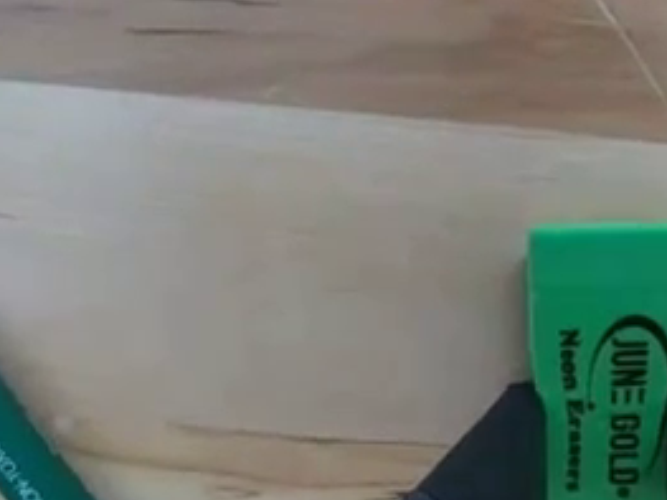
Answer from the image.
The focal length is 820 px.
Input: How much distance separates the camera from the spot at (130,318)?
Output: 11.2cm.
Input: Which of the two, the spot at (635,336) or the spot at (244,458), is further from the camera?
Output: The spot at (244,458).
Input: Find the real distance, not the image one, between the spot at (244,458) and the spot at (490,222).
Output: 4.8cm.
Input: How much distance separates the camera from the spot at (244,184)?
Output: 10.3cm.
Input: Find the distance between the spot at (361,82) and the camera.
Output: 9.5cm.
